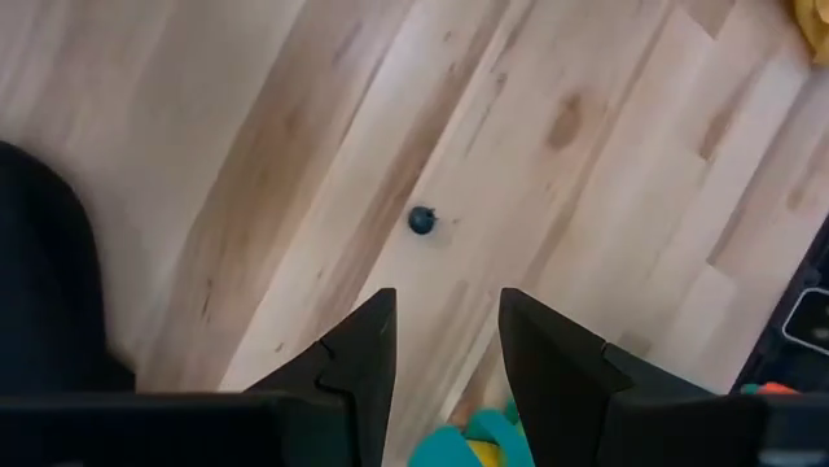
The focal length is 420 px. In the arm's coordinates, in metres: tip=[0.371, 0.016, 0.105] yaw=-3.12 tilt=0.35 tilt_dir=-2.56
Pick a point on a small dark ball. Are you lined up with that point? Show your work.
Small dark ball: pixel (421, 222)
Going straight down, the gripper lands at: (370, 238)
Error right in the image ≈ 0.025 m
Error up in the image ≈ 0.008 m
Image right, in the arm's axes = (cos(yaw), sin(yaw)) = (cos(-3.12), sin(-3.12)) = (-1.000, -0.022)
Image up, in the arm's axes = (-sin(yaw), cos(yaw)) = (0.022, -1.000)
Move = error right × image right + error up × image up = 0.025 × (-1.000, -0.022) + 0.008 × (0.022, -1.000) = (-0.025, -0.009) m
Goal = tip + move = (0.371, 0.016) + (-0.025, -0.009) = (0.346, 0.007) m
Length of the move = √((-0.025)² + (-0.009)²) = 0.027 m
Lined up (within 0.02 m)? 0.027 ≥ 0.02, so no
